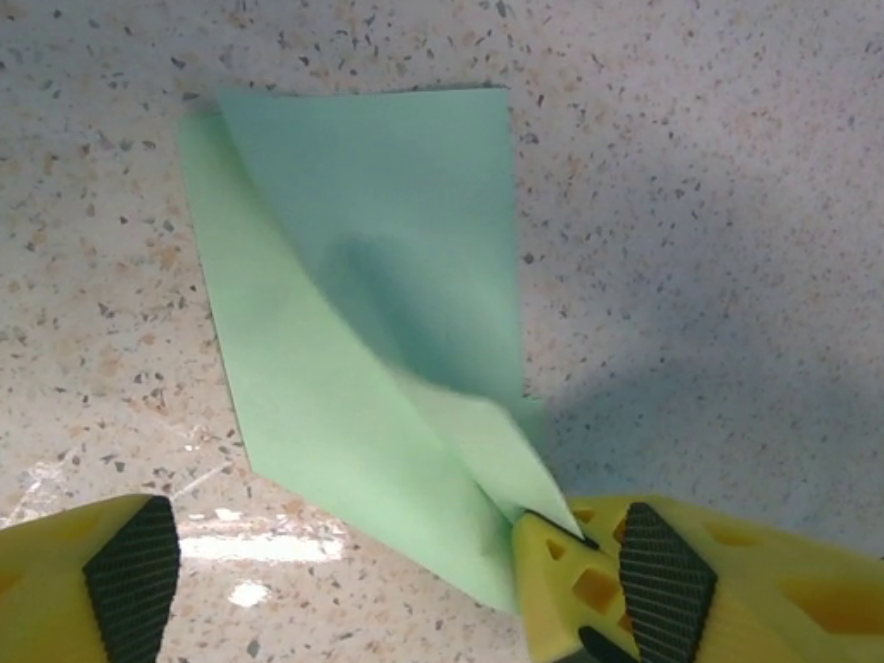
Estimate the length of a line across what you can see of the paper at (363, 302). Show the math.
Physical size ~ 14.0 cm
Edges: (314, 110), (432, 570)
Size in pixels = sqrt((432 - 314)**2 + (570 - 110)**2) = 475 px
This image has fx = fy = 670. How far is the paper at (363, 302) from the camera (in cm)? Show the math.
Depth = focal length * physical size / size in pixels = 670 * 14.0 / 475 = 19.7 cm
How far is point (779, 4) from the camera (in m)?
0.252
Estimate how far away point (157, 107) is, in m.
0.153
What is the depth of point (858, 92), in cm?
28.5
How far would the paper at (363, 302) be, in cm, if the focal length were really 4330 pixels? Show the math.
Depth = focal length * physical size / size in pixels = 4330 * 14.0 / 475 = 127.6 cm
